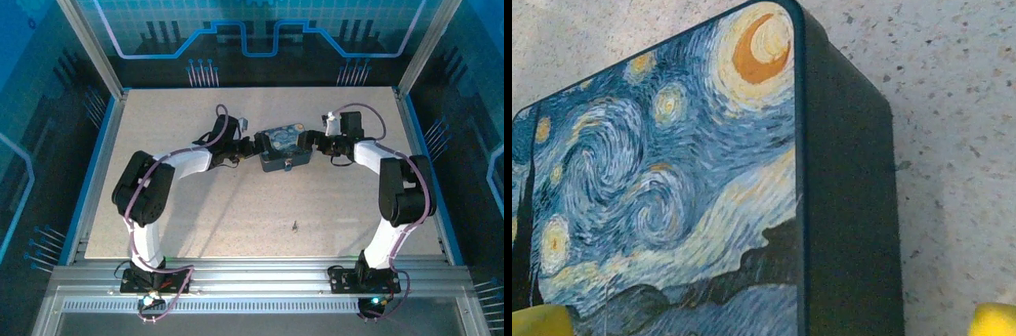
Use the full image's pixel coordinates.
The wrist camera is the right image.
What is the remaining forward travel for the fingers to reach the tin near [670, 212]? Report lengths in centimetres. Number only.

3.4

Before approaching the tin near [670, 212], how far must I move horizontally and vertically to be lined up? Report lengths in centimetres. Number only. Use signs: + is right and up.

[-2.9, 0.9]

